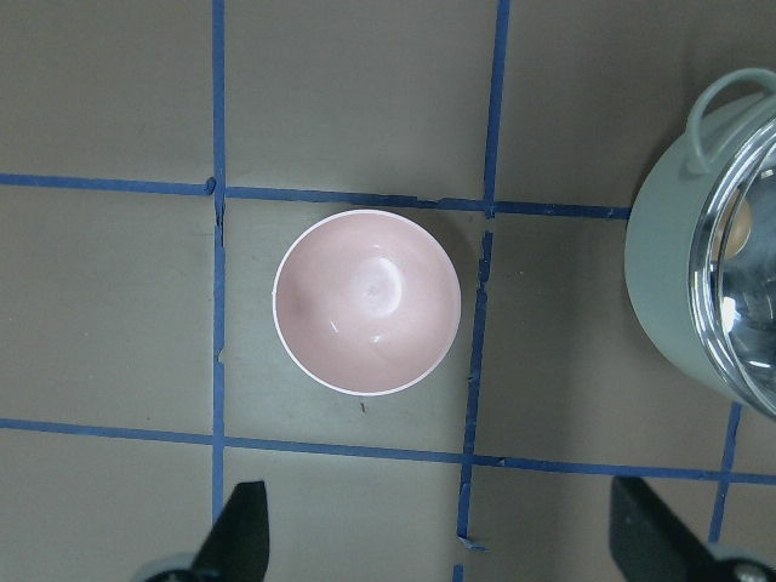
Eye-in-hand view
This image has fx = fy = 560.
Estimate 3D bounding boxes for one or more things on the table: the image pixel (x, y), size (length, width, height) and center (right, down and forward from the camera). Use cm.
pink bowl: [366, 302], [14.7, 14.4, 6.4], [-1.5, 0.6, 47.8] cm

